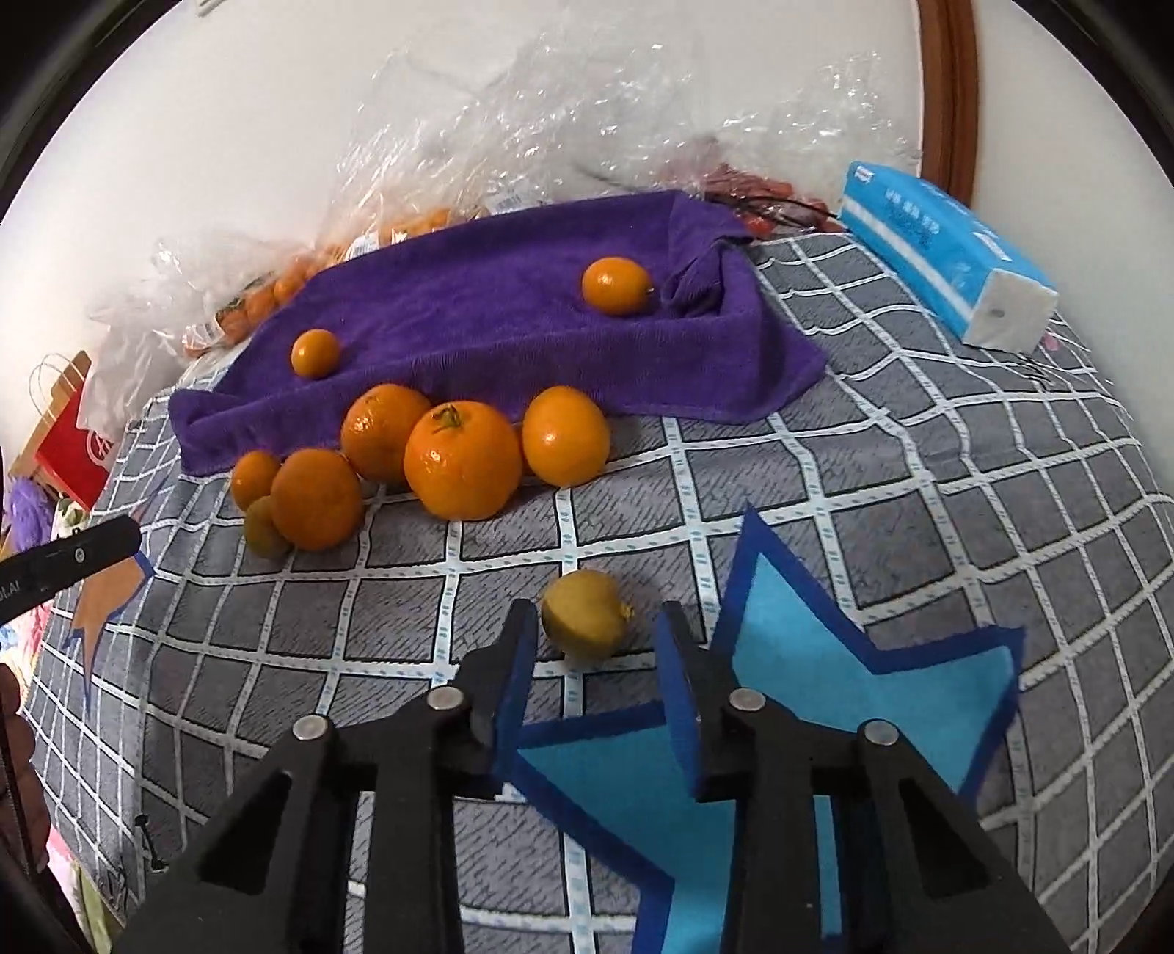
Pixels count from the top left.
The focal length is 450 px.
camera frame: the location of the blue tissue pack at (947, 257) relative to the lone yellow-green fruit at (588, 613), as left/right, up/down, forward/back distances? 19.8 cm right; 16.5 cm up; 5.3 cm forward
Is the lone yellow-green fruit at (588, 613) too wide to fit in the gripper, which opens to 5 cm? Reply YES or NO. NO
